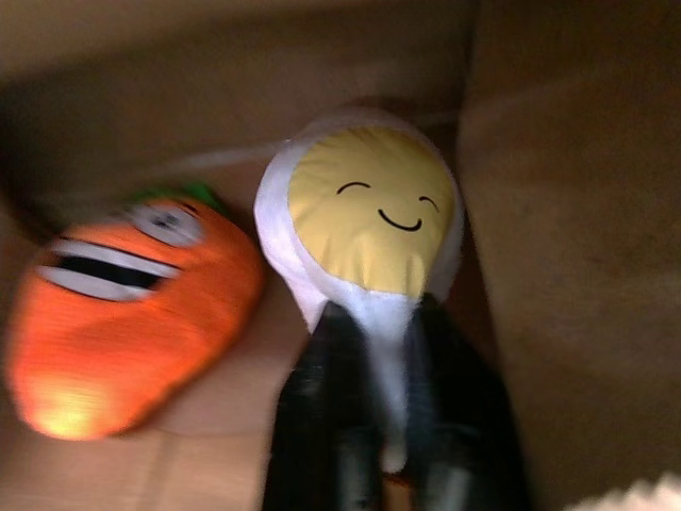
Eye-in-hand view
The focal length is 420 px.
Comparing the spot at pixel column 154, row 295 with the soft white-and-yellow egg toy at pixel column 367, row 229, the object at greater depth is the spot at pixel column 154, row 295.
The spot at pixel column 200, row 244 is at a depth of 14.4 centimetres.
The spot at pixel column 310, row 258 is at a depth of 8.5 centimetres.
